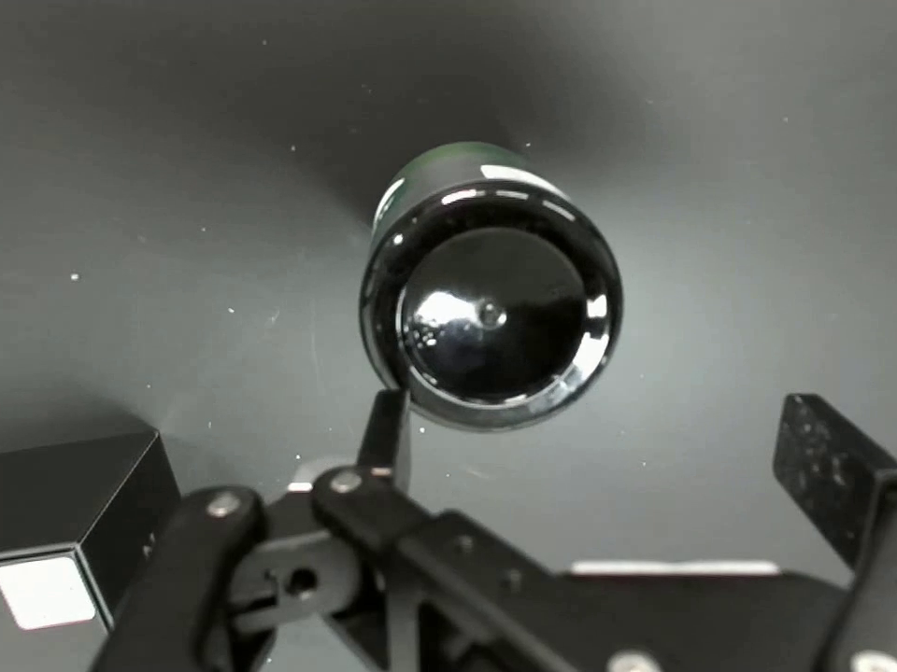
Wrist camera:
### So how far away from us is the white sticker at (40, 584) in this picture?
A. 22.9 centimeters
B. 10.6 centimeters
A

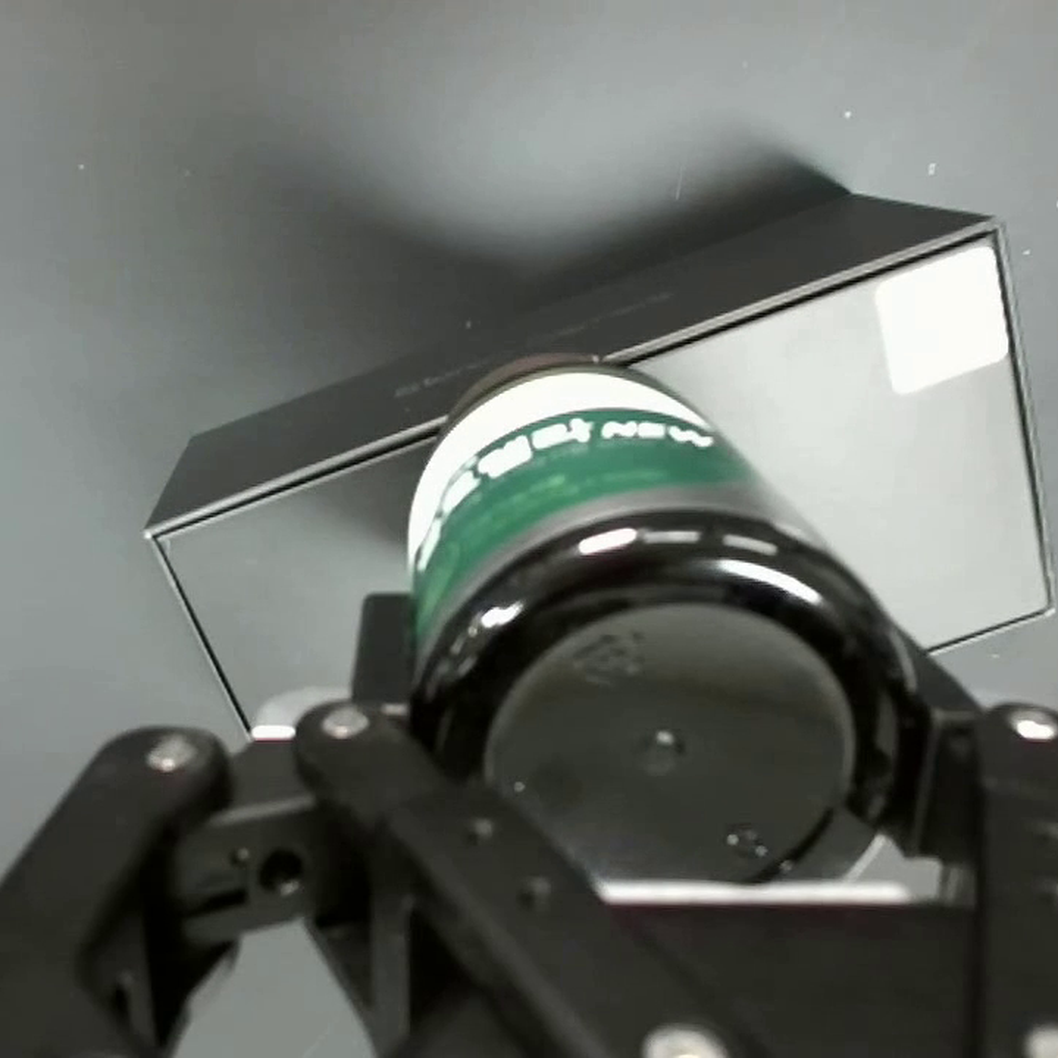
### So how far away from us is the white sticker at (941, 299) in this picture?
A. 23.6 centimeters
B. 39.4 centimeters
A

